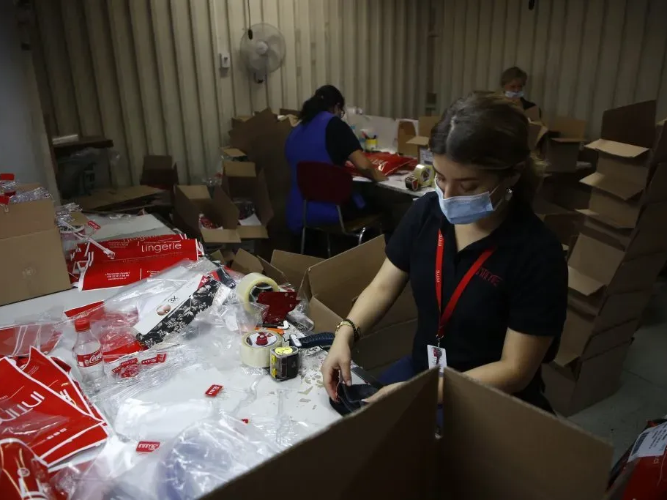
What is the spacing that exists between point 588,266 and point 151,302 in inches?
70.6

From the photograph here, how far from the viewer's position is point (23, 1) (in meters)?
2.21

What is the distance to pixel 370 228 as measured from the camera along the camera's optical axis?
333 cm

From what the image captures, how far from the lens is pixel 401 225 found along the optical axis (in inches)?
55.4

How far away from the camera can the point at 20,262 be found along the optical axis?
5.24 ft

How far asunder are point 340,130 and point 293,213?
625 mm

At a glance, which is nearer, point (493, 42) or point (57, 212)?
point (57, 212)

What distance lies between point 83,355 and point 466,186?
1063 millimetres

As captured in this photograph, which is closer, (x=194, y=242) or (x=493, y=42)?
(x=194, y=242)

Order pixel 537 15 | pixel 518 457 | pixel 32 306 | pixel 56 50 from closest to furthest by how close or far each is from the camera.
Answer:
pixel 518 457
pixel 32 306
pixel 56 50
pixel 537 15

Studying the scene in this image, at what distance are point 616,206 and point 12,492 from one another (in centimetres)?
216

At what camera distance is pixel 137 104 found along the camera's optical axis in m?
3.87

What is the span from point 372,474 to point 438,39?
5.56 metres

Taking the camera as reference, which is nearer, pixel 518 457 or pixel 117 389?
pixel 518 457

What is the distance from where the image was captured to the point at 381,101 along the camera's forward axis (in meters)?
5.39

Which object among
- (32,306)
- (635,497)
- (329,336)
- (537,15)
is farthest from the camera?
(537,15)

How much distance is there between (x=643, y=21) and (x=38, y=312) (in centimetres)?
446

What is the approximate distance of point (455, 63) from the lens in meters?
5.28

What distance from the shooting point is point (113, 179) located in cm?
383

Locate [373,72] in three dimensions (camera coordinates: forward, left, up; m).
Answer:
(5.21, -0.43, 1.89)

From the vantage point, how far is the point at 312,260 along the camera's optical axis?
2.00 metres

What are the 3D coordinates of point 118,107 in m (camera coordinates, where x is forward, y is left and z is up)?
(3.81, 1.67, 1.11)

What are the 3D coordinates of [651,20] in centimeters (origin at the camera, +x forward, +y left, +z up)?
(372, -243, 175)
